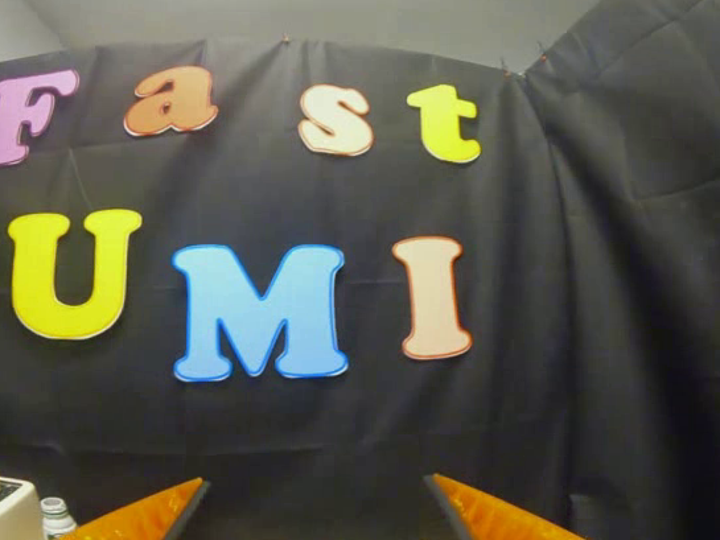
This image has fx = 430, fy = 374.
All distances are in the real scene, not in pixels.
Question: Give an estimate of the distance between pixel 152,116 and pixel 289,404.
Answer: It's about 30.4 inches.

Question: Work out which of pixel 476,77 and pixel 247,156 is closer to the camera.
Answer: That would be pixel 247,156.

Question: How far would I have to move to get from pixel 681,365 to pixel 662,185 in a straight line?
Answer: It's about 15.8 inches.

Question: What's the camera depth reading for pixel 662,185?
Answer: That's 27.8 inches.

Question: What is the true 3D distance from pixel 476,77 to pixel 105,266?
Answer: They're about 43.0 inches apart.

